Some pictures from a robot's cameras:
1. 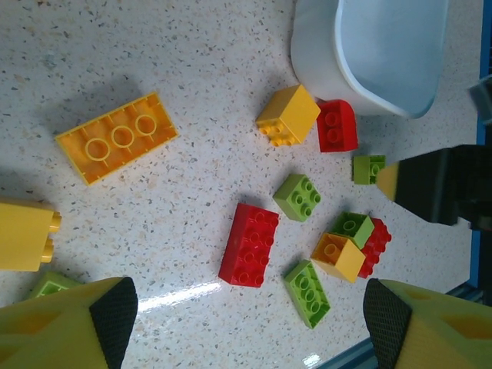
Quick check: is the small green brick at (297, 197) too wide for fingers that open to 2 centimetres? Yes
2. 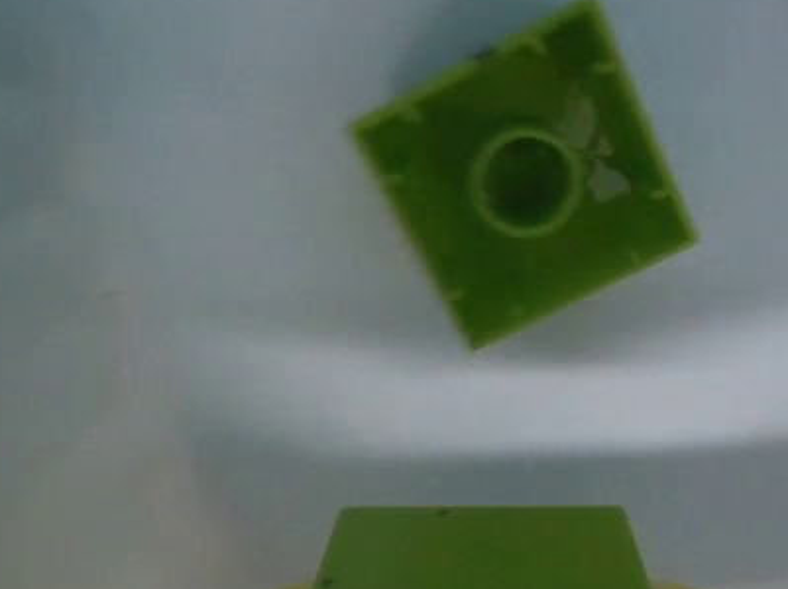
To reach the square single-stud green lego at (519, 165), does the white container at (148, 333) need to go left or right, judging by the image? right
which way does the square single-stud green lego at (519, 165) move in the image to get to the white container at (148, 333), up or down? down
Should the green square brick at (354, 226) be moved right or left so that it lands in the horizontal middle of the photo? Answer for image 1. left
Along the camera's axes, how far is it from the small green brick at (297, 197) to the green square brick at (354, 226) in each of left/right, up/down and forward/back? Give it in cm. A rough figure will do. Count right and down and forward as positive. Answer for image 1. 7, 3, 4
